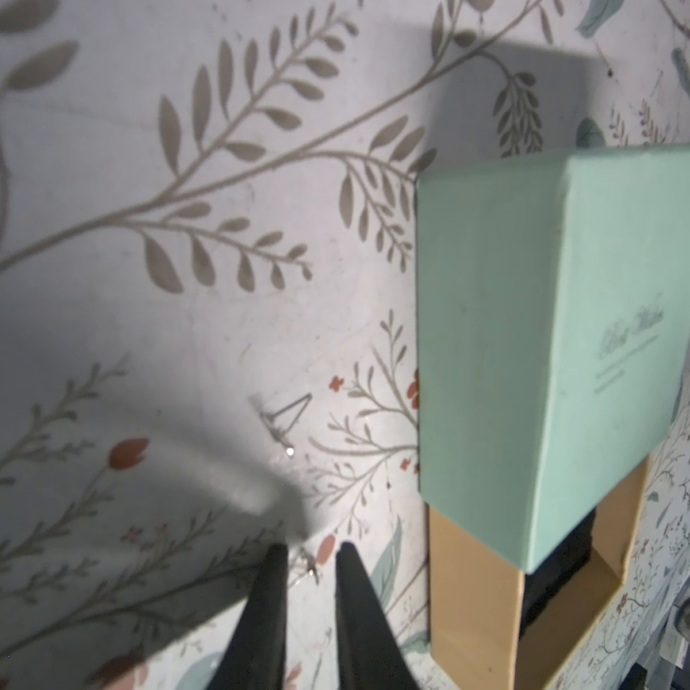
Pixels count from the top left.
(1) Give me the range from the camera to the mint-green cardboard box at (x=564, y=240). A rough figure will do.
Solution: About 7 cm.
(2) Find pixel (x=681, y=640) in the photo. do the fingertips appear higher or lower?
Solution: Higher.
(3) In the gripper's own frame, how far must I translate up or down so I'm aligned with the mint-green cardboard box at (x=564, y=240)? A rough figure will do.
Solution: Up 7 cm.
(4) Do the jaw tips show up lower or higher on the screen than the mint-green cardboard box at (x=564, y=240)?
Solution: Lower.
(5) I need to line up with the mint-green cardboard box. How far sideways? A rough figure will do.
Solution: Right 5 cm.
